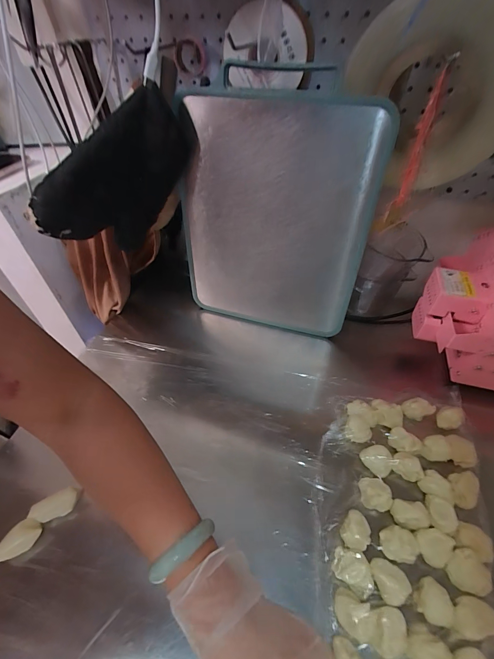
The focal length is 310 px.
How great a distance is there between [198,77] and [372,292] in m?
0.455

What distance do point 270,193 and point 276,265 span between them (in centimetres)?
11.3

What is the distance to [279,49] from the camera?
38.4 centimetres

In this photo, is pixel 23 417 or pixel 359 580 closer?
pixel 23 417

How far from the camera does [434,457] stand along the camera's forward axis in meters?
0.407

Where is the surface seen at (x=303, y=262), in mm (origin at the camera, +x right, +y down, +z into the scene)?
(90, -106, 494)

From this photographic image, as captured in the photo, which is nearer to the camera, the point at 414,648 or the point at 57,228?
the point at 414,648

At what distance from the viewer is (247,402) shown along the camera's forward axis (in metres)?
0.910

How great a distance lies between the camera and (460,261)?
51.1cm

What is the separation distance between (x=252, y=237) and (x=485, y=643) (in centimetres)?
52.4

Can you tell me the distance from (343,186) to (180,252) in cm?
45.0

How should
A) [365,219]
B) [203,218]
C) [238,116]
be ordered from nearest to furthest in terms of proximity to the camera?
[238,116], [365,219], [203,218]

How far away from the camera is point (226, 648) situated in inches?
8.81

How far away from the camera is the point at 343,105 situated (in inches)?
14.18

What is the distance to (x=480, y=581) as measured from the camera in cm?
32.0

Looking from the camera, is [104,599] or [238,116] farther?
[238,116]

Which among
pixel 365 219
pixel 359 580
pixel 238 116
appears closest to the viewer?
pixel 359 580

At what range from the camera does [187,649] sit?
0.991 ft

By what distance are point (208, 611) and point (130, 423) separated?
16.0 cm

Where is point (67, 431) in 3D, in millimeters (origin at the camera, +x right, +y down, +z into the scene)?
(-158, 89, 273)

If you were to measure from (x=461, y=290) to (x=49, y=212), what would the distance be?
552mm

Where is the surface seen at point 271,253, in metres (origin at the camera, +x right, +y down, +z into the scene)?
(0.040, -0.121, 0.497)

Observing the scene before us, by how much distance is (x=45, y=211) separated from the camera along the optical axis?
1.273ft
